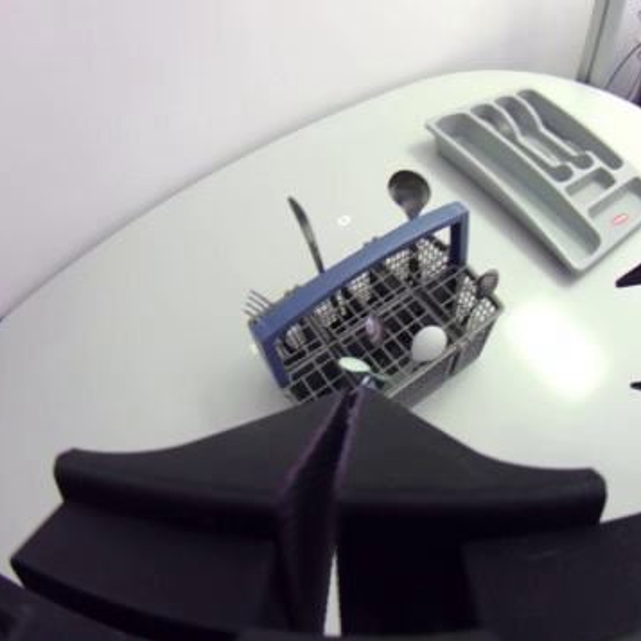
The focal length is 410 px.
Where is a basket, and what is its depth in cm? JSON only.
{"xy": [403, 280], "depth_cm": 40.9}
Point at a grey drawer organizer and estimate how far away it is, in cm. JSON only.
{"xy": [521, 146], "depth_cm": 66.4}
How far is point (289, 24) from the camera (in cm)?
58.6
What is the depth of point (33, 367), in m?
0.516
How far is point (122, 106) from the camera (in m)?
0.515
